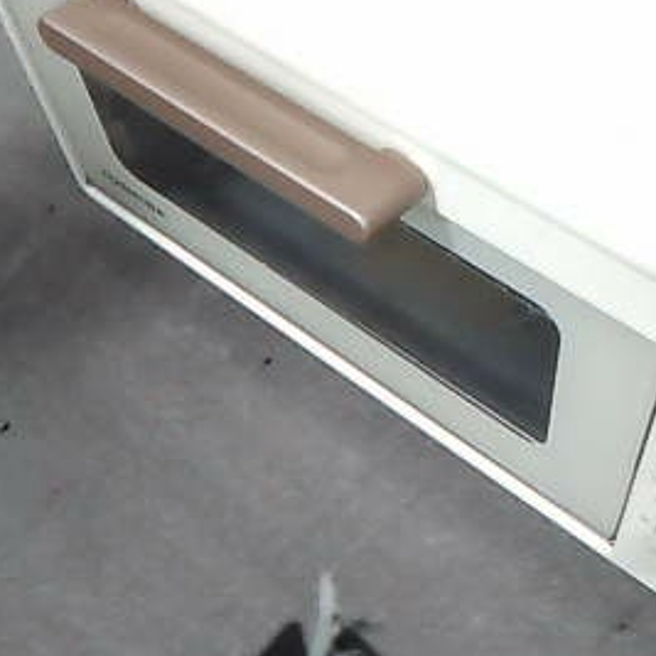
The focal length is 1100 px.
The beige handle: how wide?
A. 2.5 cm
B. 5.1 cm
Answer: A
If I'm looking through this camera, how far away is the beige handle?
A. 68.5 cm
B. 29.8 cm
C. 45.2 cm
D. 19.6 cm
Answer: B
